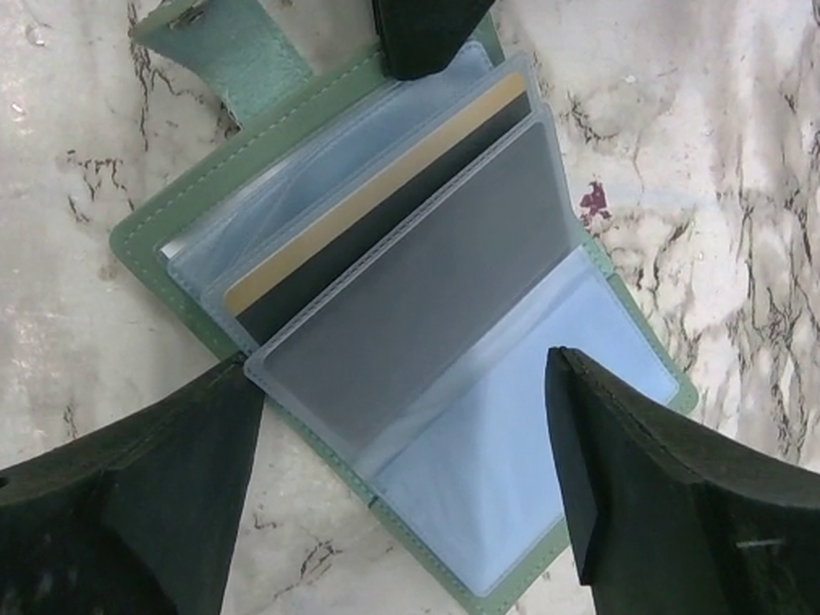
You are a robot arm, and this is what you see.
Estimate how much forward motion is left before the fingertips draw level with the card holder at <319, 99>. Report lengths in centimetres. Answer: Approximately 4.4 centimetres.
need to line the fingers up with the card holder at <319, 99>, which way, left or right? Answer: Left.
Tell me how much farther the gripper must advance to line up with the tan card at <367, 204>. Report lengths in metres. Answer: Approximately 0.023 metres.
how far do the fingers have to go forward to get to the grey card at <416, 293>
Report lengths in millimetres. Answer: Approximately 21 millimetres.
